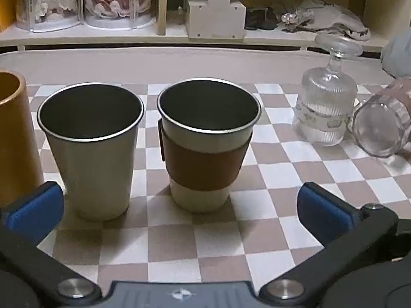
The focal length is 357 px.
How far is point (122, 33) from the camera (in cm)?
81.8
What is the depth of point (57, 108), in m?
0.287
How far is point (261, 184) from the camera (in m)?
0.353
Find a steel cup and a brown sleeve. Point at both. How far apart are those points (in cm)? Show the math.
Steel cup: pixel (92, 140), depth ≈ 23.8 cm
Brown sleeve: pixel (206, 170), depth ≈ 28.0 cm
Gap across the image ≈ 8.6 cm
Depth gap = 28.0 - 23.8 = 4.2 cm
Straight-line distance = √(gap across the image² + depth gap²) = √(8.6² + 4.2²) = 9.6 cm
